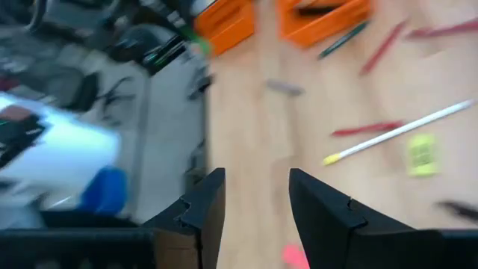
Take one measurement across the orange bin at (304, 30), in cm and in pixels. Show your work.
Physical span ~ 12.5 cm
Edge pixels: (279, 23), (356, 23)
Apparent span = 356 - 279 = 77 px
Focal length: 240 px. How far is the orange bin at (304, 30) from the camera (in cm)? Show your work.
Depth = focal length * physical span / apparent span = 240 * 12.5 / 77 = 39.0 cm
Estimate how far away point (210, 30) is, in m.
0.628
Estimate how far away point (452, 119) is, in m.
0.276
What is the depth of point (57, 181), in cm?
225.8
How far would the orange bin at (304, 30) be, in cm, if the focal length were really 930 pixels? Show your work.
Depth = focal length * physical span / apparent span = 930 * 12.5 / 77 = 151.0 cm
